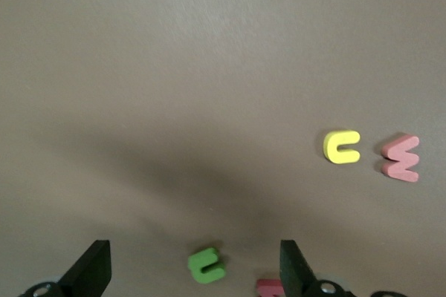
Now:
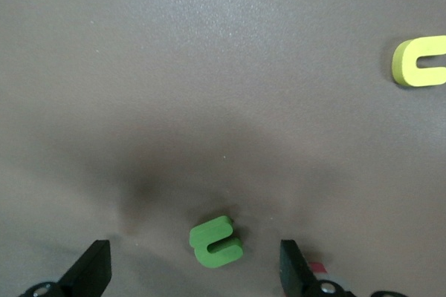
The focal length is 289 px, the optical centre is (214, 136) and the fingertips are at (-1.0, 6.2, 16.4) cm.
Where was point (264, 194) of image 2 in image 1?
[239, 233]
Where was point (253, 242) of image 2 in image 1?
[233, 266]
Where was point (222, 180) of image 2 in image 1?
[210, 224]
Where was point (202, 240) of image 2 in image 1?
[197, 265]
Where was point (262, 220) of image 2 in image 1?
[238, 251]
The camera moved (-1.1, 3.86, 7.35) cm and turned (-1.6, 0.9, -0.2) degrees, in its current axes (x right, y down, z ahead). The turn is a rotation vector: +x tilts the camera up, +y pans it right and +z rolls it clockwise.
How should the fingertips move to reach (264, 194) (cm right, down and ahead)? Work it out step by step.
In image 1: (239, 233)
Lens distortion: small
Corrected for the turn = (239, 233) rotated by (1.6, -0.9, 0.2) degrees = (234, 224)
Parallax in x = 234 - 264 = -30 px
Pixels from centre = 234 - 214 = 20 px
Depth = (focal length * move right - pixels from centre * move ahead) / parallax = (289 * (-1.1) - 20 * 7.35) / (-30) = (-317.9 - 147) / (-30) = -464.9 / (-30) = 15.5 cm
Right of the camera = (x - centre x) * depth / focal length = (264 - 214) * 15.5 / 289 = 2.7 cm
Down from the camera = (y - centre y) * depth / focal length = (194 - 136) * 15.5 / 289 = 3.1 cm
Offset = (right, down, depth) - fingertips = (2.7, 3.1, 15.5) - (-1.0, 6.2, 16.4) = (3.7, -3.1, -0.9) cm
Between the fingers? no
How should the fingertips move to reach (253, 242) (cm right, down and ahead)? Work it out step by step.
In image 1: (233, 266)
Lens distortion: small
Corrected for the turn = (233, 266) rotated by (1.6, -0.9, 0.2) degrees = (228, 256)
Parallax in x = 228 - 253 = -25 px
Pixels from centre = 228 - 214 = 14 px
Depth = (focal length * move right - pixels from centre * move ahead) / parallax = (289 * (-1.1) - 14 * 7.35) / (-25) = (-317.9 - 102.9) / (-25) = -420.8 / (-25) = 16.8 cm
Right of the camera = (x - centre x) * depth / focal length = (253 - 214) * 16.8 / 289 = 2.3 cm
Down from the camera = (y - centre y) * depth / focal length = (242 - 136) * 16.8 / 289 = 6.2 cm
Offset = (right, down, depth) - fingertips = (2.3, 6.2, 16.8) - (-1.0, 6.2, 16.4) = (3.3, 0.0, 0.4) cm
Between the fingers? maybe
